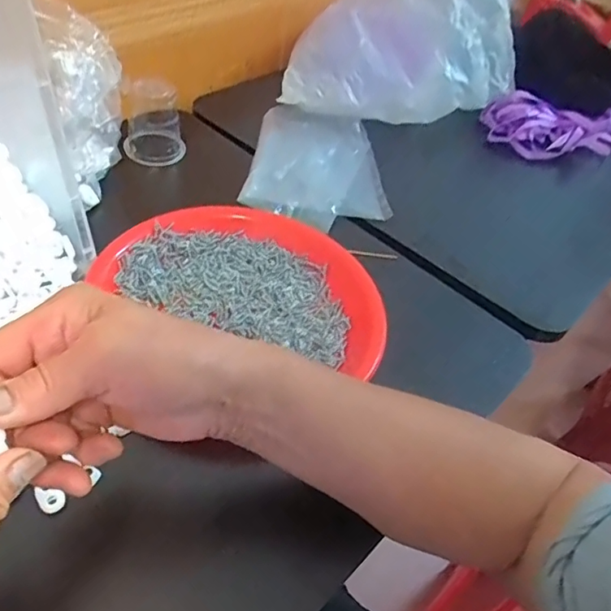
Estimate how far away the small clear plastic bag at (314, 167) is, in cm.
57.1
